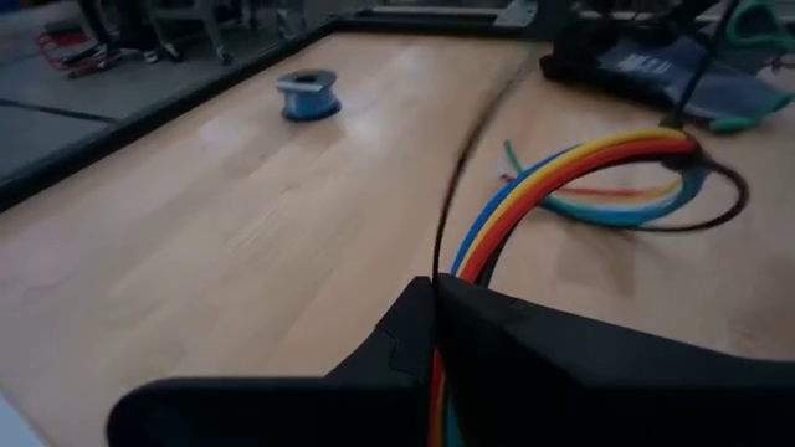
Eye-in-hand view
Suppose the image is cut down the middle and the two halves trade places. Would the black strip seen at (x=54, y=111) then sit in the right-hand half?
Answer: yes
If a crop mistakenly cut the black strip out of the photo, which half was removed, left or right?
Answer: left
